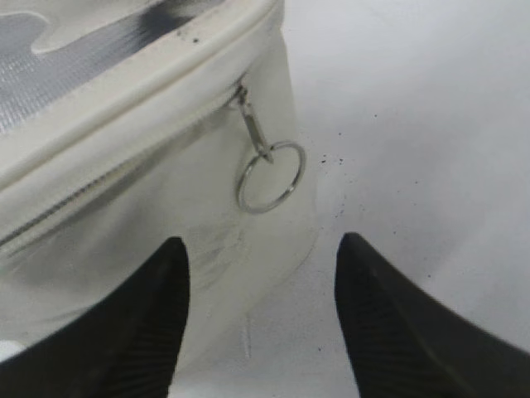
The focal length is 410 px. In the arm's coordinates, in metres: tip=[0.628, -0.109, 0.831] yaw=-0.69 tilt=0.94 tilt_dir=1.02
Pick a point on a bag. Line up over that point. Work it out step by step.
Bag: at (144, 126)
Where the gripper would land: (300, 332)
Offset right in the picture ≈ -0.025 m
Offset up in the picture ≈ 0.030 m
Picture right, in the arm's axes = (cos(yaw), sin(yaw)) = (cos(-0.69), sin(-0.69)) = (0.771, -0.637)
Picture up, in the arm's axes = (-sin(yaw), cos(yaw)) = (0.637, 0.771)
Move = offset right · picture right + offset up · picture up = -0.025 · (0.771, -0.637) + 0.030 · (0.637, 0.771) = (0.000, 0.039) m
Target = tip + move = (0.628, -0.109) + (0.000, 0.039) = (0.628, -0.070) m
Distance to move = √(0.000² + 0.039²) = 0.039 m
Lined up before moving (within 0.02 m)? 0.039 ≥ 0.02, so no
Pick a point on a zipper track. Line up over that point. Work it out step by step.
Zipper track: at (61, 202)
Where the gripper would land: (300, 332)
Offset right in the picture ≈ -0.052 m
Offset up in the picture ≈ 0.016 m
Picture right, in the arm's axes = (cos(yaw), sin(yaw)) = (cos(-0.69), sin(-0.69)) = (0.771, -0.637)
Picture up, in the arm's axes = (-sin(yaw), cos(yaw)) = (0.637, 0.771)
Move = offset right · picture right + offset up · picture up = -0.052 · (0.771, -0.637) + 0.016 · (0.637, 0.771) = (-0.030, 0.045) m
Target = tip + move = (0.628, -0.109) + (-0.030, 0.045) = (0.598, -0.064) m
Distance to move = √((-0.030)² + 0.045²) = 0.054 m
Lined up before moving (within 0.02 m)? 0.054 ≥ 0.02, so no
